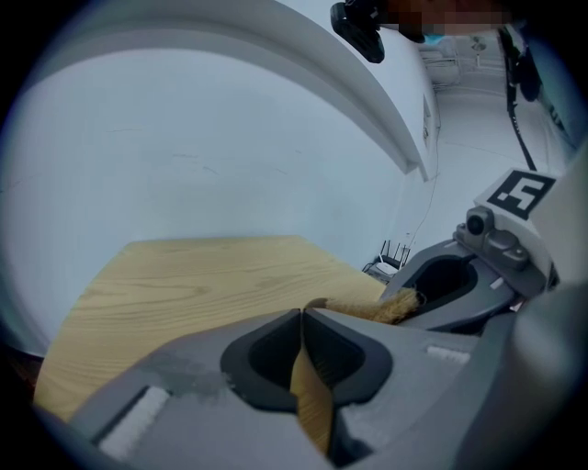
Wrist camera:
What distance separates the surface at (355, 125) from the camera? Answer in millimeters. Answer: About 542 millimeters
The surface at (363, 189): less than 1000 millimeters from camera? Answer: Yes
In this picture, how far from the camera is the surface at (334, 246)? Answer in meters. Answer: About 0.782 meters
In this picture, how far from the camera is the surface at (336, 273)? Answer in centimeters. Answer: About 32.4 centimeters
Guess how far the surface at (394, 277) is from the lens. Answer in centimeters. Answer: About 11.7 centimeters
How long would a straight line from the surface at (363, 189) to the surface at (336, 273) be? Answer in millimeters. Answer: About 647 millimeters
